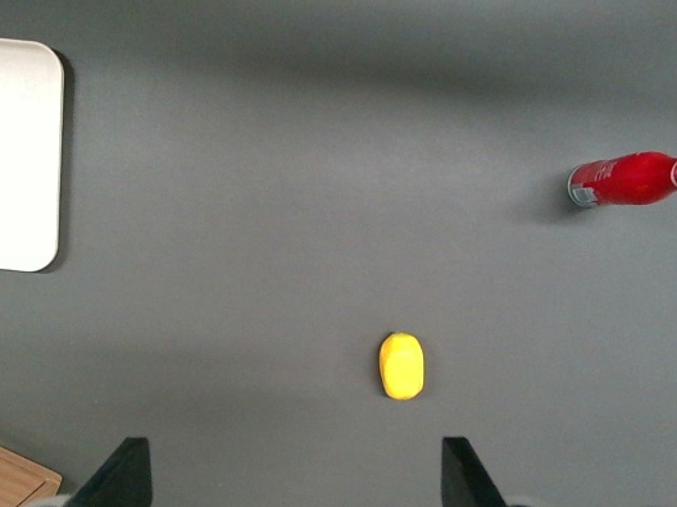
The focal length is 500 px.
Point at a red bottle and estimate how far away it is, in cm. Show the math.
Pixel: (641, 177)
Opposite edges: (642, 152), (645, 203)
Apparent size = sqrt((645 - 642)^2 + (203 - 152)^2) = 51 px
Actual size: about 4.9 cm
Depth = focal length * actual size / apparent size = 500 * 4.9 / 51 = 48.0 cm
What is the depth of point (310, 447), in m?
0.623
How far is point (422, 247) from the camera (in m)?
0.594
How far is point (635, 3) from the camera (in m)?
0.563
